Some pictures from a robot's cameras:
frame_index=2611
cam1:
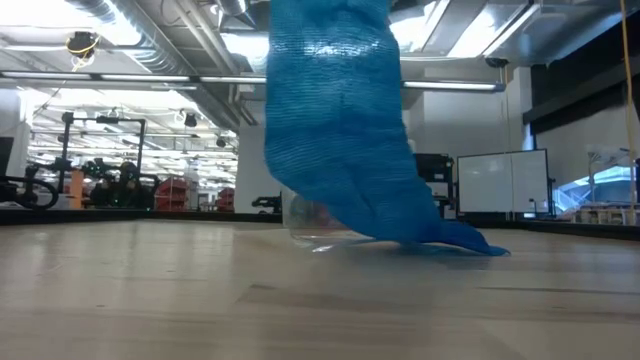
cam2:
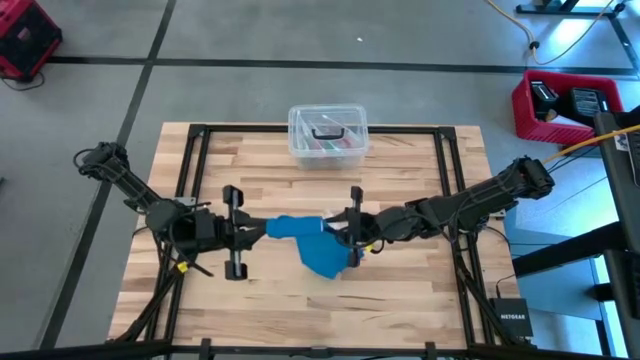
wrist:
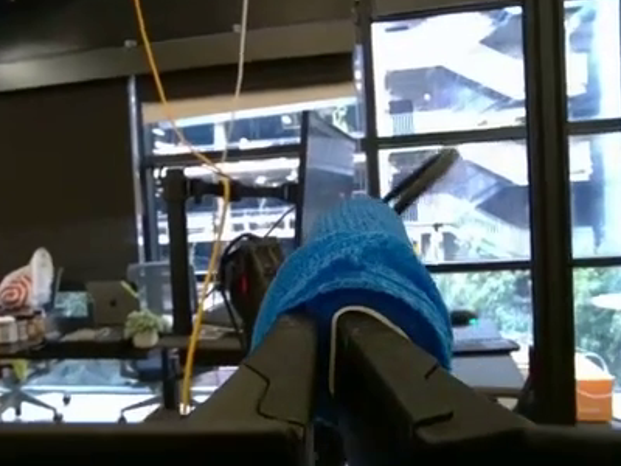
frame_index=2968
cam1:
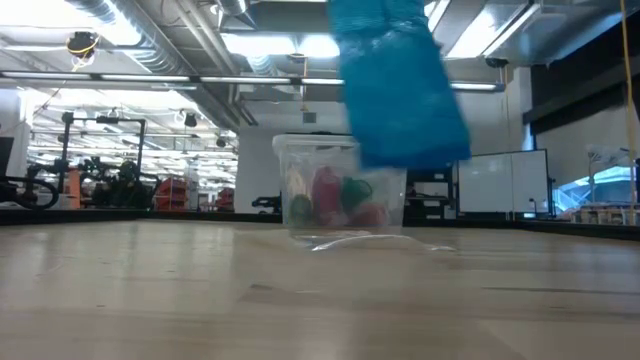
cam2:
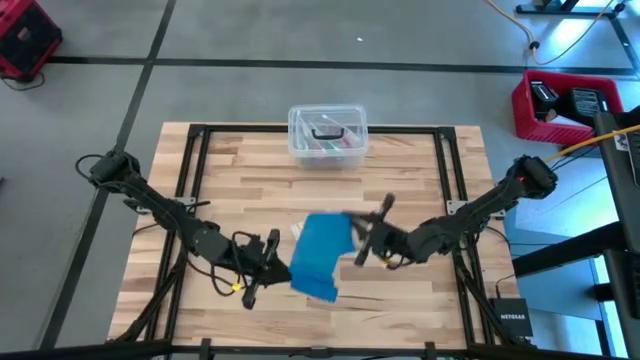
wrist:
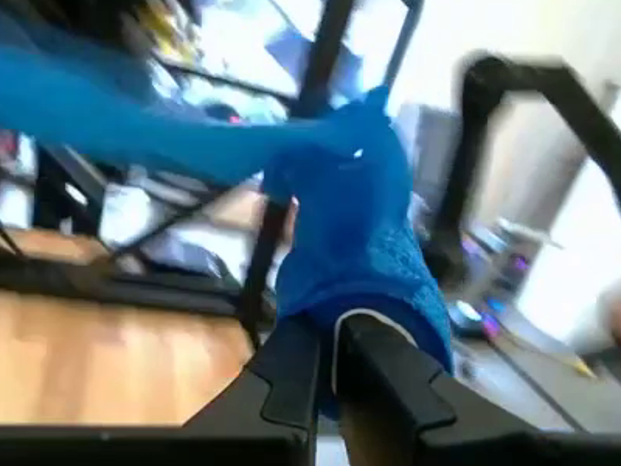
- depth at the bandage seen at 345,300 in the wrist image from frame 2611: 0.10 m
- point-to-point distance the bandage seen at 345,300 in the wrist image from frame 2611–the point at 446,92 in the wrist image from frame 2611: 3.43 m
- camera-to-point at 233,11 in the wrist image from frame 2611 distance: 3.32 m
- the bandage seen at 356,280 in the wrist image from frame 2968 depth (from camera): 0.10 m
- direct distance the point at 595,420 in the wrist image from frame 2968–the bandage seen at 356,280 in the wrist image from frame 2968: 2.74 m
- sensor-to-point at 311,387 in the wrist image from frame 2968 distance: 0.07 m
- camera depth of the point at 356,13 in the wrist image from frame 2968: 0.54 m
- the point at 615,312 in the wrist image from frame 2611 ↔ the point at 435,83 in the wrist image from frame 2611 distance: 1.76 m
